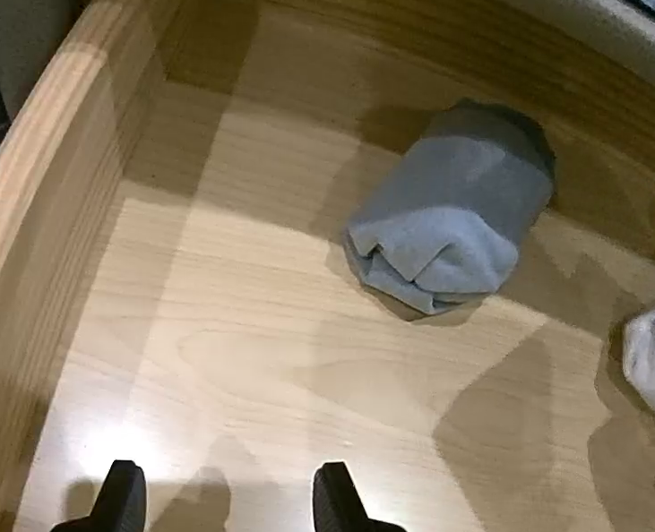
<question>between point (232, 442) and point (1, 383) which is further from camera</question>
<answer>Point (232, 442) is further away.</answer>
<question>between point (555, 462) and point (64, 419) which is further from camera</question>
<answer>Point (555, 462) is further away.</answer>
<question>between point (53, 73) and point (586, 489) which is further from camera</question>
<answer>Point (586, 489) is further away.</answer>
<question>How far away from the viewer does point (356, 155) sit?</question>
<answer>I'd estimate 23.8 cm.</answer>
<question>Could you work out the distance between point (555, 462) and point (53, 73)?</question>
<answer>Approximately 23.2 cm.</answer>
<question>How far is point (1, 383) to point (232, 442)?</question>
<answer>Around 8.0 cm, point to point.</answer>
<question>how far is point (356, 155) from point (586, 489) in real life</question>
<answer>Estimated: 17.8 cm.</answer>
